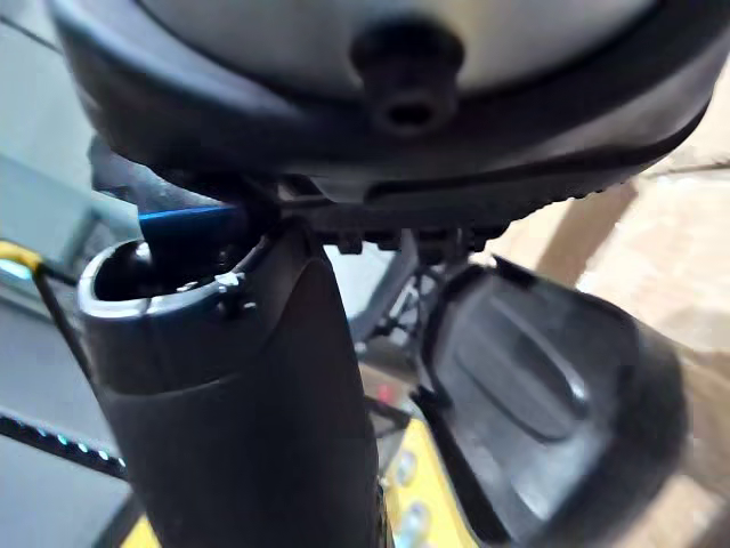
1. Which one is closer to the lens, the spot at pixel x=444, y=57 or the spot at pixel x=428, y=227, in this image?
the spot at pixel x=444, y=57
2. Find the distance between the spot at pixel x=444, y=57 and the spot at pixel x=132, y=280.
about 2.4 in
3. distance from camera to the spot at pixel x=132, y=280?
about 2.4 in
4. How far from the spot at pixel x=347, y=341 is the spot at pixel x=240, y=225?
about 1.3 in
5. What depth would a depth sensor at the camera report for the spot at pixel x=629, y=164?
about 2.5 in
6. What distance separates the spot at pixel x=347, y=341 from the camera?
about 3.1 in
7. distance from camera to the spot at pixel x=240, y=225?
about 2.5 in
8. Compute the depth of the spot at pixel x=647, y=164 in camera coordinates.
about 2.6 in
